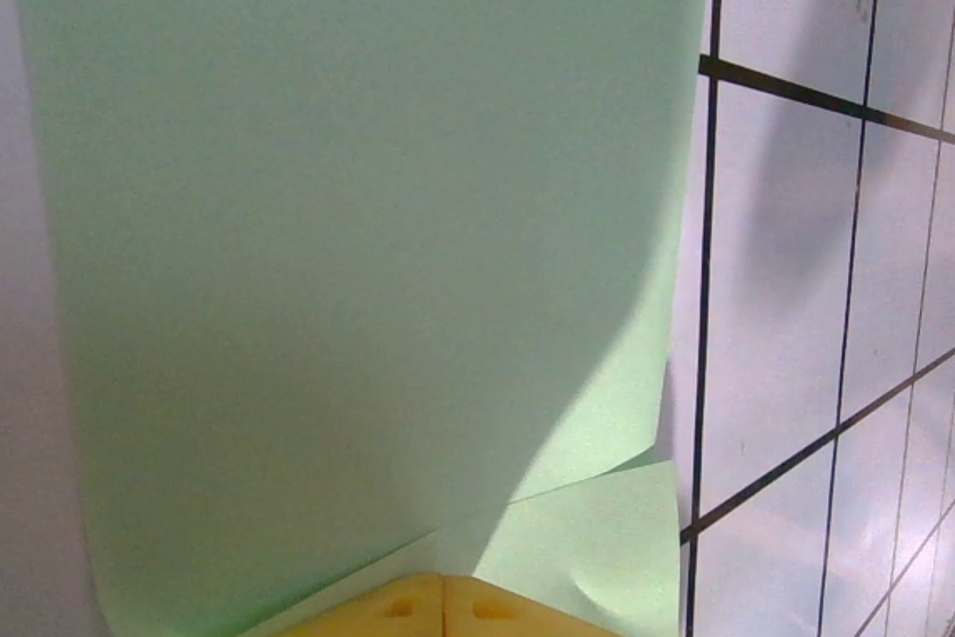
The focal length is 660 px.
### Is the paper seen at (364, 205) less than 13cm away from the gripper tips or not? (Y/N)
Y

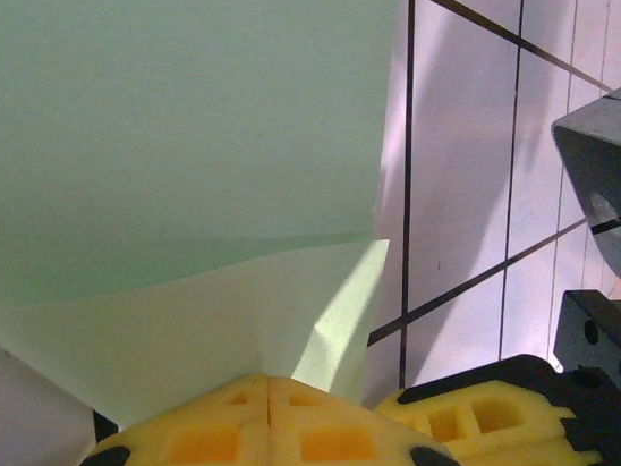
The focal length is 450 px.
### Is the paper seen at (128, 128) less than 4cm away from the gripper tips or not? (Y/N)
N

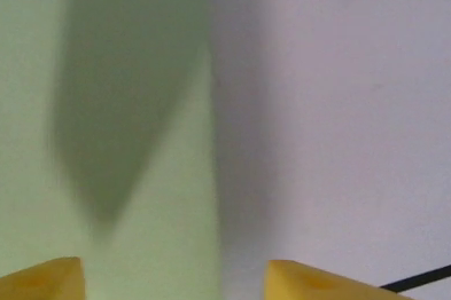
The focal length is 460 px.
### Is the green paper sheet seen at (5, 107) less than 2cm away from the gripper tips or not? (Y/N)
N

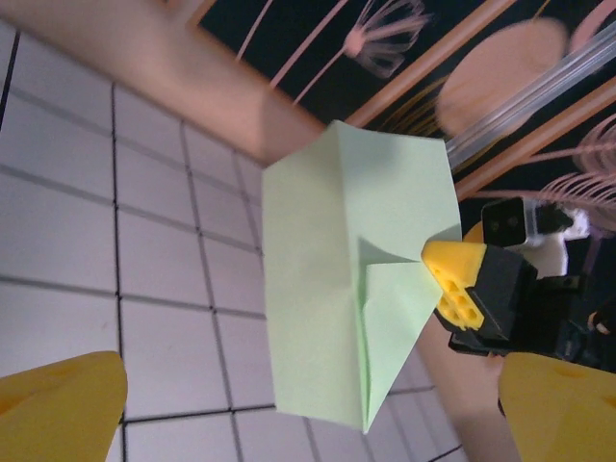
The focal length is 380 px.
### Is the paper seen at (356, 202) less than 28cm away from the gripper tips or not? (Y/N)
Y

